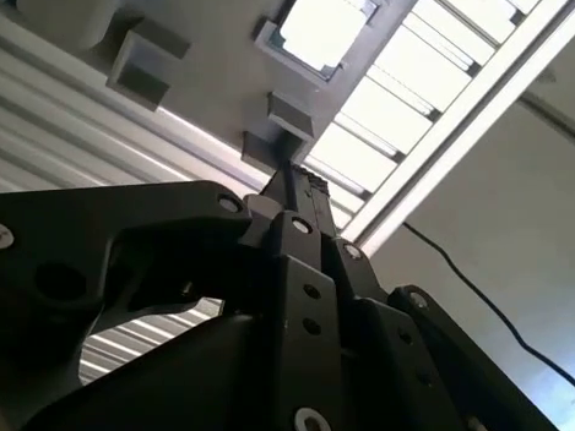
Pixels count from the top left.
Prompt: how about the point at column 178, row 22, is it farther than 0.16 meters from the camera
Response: Yes.

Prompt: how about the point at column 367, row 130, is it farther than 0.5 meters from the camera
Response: No.

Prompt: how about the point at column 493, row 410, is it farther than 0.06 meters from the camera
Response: Yes.

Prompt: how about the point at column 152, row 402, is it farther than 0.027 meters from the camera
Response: Yes.

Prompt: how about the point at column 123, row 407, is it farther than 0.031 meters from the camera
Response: Yes.

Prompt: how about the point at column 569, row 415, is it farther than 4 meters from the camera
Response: No.

